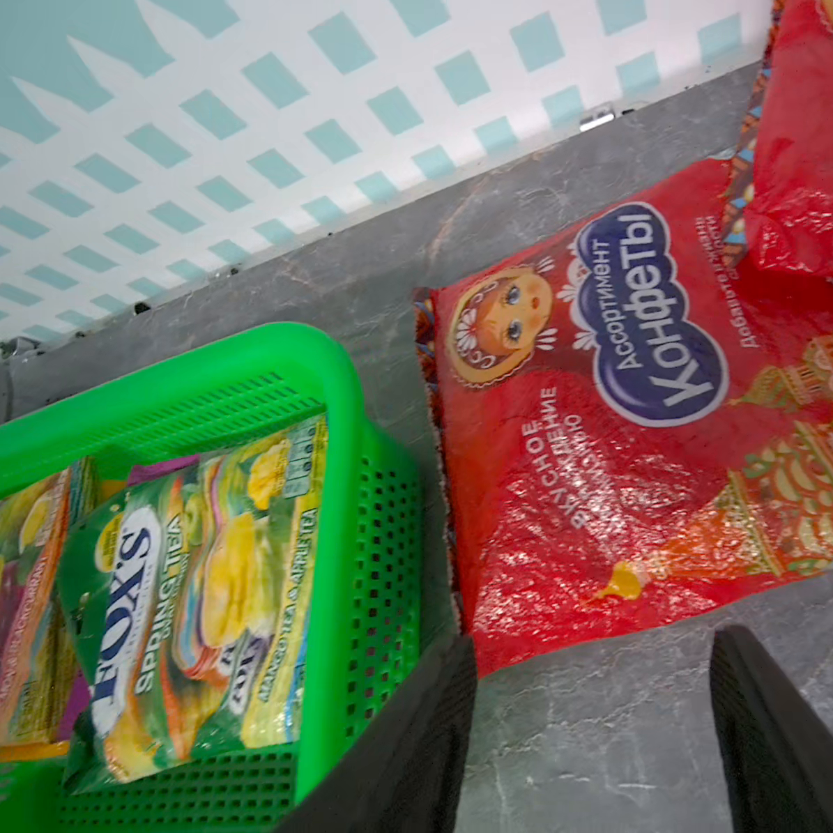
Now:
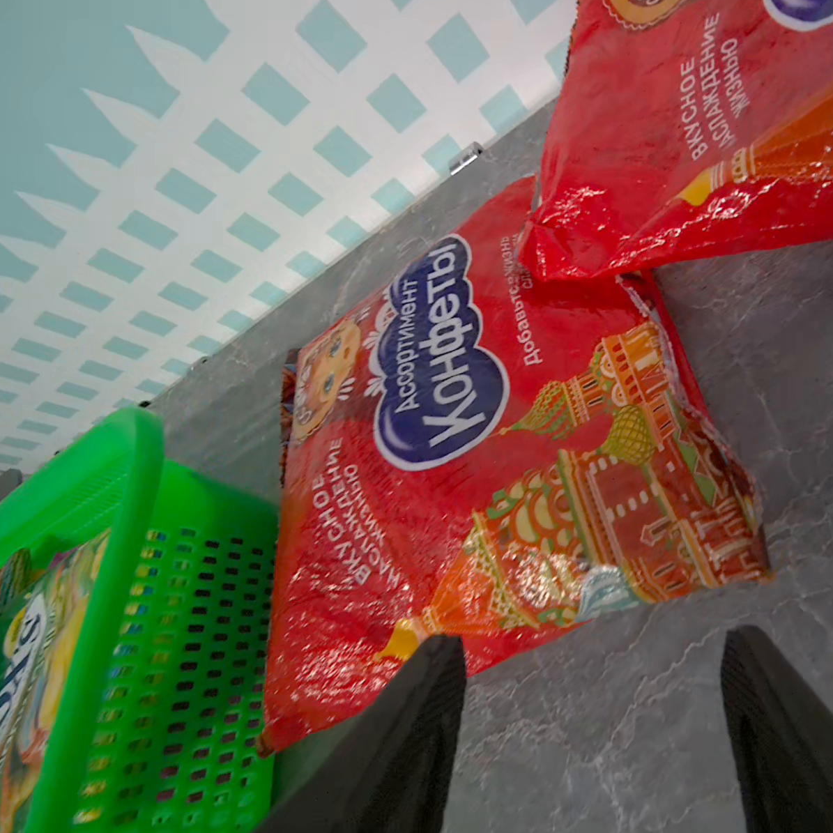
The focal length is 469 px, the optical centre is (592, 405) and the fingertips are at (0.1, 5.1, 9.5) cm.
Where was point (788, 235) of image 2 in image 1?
out of view
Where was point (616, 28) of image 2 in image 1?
[826, 37]
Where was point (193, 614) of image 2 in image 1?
[373, 543]
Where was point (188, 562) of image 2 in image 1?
[367, 491]
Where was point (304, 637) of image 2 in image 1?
[519, 575]
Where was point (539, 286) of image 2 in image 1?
[746, 273]
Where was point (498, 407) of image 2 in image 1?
[721, 379]
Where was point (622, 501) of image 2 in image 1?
out of view
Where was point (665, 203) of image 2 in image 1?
out of view
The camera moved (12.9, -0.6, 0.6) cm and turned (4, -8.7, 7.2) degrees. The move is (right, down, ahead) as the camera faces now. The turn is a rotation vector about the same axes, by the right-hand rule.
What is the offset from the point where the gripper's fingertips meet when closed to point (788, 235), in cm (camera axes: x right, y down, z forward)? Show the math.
Same point in image 1: out of view, so can't triangulate
Estimated depth ≈ 16.8 cm
Right of the camera ≈ 7.0 cm
Down from the camera ≈ -5.6 cm
Offset = (right, down, depth) - fingertips = (7.0, -5.6, 16.8) - (0.1, 5.1, 9.5) = (6.9, -10.7, 7.3) cm
Between the fingers? no
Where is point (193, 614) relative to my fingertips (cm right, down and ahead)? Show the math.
Same point in image 1: (373, 543)
Lens distortion: small
With the camera's turn undone = (373, 543) rotated by (-4, 8.7, -7.2) degrees = (470, 592)
Shift in x = 470 - 193 = 277 px
Pixels from centre = 470 - 592 = -122 px
Depth = (focal length * move right - pixels from centre * move ahead) / shift = (469 * 12.9 - (-122) * 0.6) / 277 = (6050.1 - (-73.2)) / 277 = 6123.3 / 277 = 22.1 cm
Right of the camera ≈ -18.9 cm
Down from the camera ≈ 9.3 cm
Offset = (right, down, depth) - fingertips = (-18.9, 9.3, 22.1) - (0.1, 5.1, 9.5) = (-19.0, 4.2, 12.6) cm
Between the fingers? no
